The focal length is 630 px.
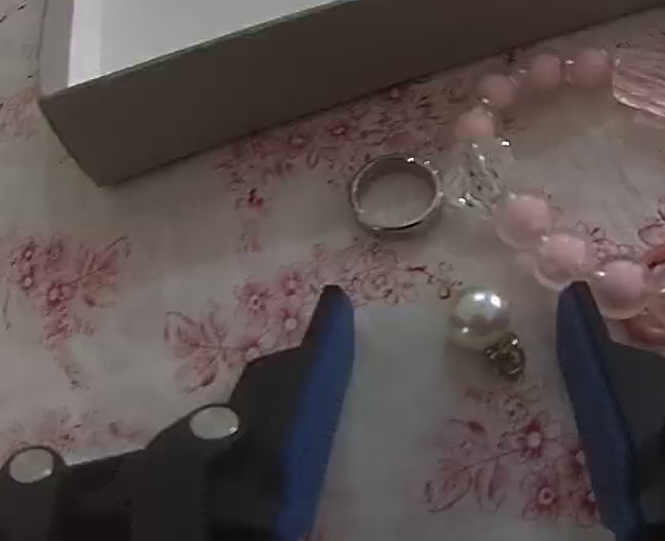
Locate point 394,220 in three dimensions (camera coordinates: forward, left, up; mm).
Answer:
(144, -14, 11)

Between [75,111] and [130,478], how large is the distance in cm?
9.3

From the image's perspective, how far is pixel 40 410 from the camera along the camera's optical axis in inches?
5.35

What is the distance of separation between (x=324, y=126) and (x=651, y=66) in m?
0.091

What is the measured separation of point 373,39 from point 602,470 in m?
0.109

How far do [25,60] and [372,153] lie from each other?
139 millimetres

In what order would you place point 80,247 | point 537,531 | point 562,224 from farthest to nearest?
1. point 80,247
2. point 562,224
3. point 537,531

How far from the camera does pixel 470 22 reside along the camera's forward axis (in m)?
0.146

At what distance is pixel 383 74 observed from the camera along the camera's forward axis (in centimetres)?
15.4

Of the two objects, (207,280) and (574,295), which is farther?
(207,280)

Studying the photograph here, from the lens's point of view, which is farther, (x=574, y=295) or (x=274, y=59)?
(x=274, y=59)

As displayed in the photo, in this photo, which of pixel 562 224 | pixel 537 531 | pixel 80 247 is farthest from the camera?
pixel 80 247

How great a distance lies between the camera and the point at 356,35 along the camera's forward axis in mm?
140

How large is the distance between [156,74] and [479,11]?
8.0cm

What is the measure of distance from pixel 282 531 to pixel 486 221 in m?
0.090

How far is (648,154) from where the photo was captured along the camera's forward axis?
0.139 metres

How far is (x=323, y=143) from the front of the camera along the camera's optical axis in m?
0.158

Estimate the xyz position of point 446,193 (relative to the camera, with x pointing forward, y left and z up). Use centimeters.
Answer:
(14.4, -2.7, 1.8)

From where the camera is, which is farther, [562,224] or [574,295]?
[562,224]

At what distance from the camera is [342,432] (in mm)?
123

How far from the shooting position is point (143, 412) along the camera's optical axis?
13.2 cm

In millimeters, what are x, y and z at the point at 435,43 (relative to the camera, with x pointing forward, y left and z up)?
(150, -25, 57)

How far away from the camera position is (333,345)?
108mm
